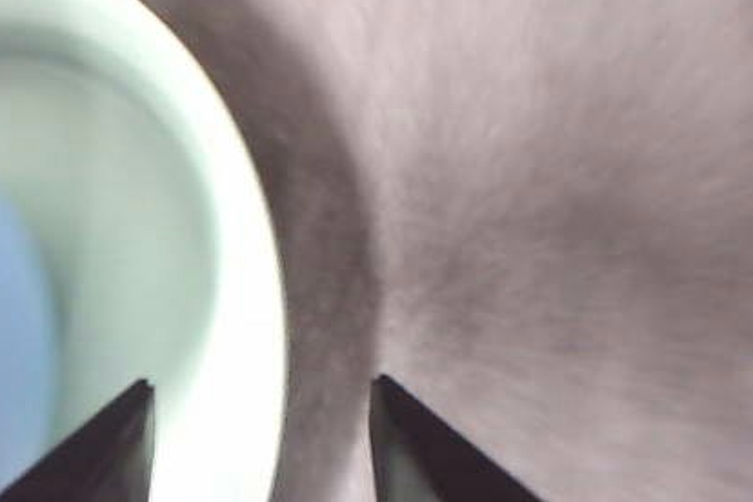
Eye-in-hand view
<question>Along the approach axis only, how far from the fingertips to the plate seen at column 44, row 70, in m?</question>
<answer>0.113m.</answer>
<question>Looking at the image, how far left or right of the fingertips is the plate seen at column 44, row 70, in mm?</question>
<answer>Left by 58mm.</answer>
